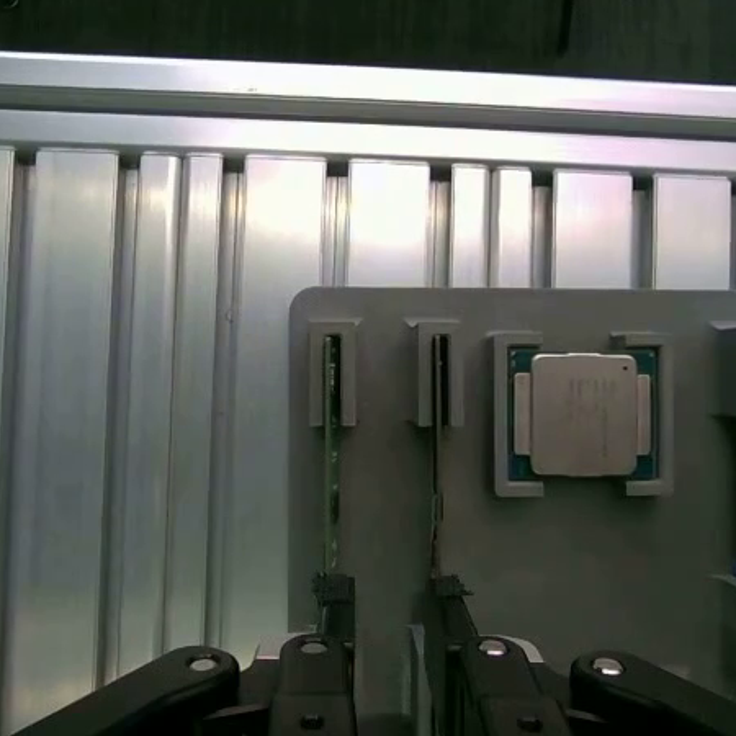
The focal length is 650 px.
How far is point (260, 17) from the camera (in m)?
1.112
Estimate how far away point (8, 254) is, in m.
0.243
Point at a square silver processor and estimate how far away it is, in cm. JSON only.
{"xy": [583, 394], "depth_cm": 22.6}
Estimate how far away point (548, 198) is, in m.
0.253
